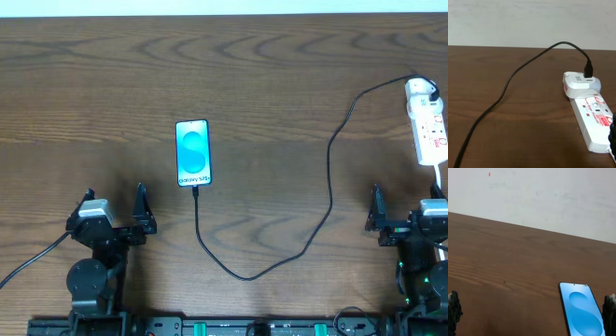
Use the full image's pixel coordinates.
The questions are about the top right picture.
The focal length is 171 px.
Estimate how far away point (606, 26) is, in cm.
58.0
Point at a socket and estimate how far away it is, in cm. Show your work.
Pixel: (592, 116)
Opposite edges: (576, 72), (608, 152)
Size in the image = √((608 - 576)² + (152 - 72)²) = 86 px
Actual size ≈ 16.0 cm
Distance from the camera = focal length × actual size / size in the image = 171 × 16.0 / 86 = 31.8 cm
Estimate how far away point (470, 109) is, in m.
0.34
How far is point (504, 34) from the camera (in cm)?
59.6
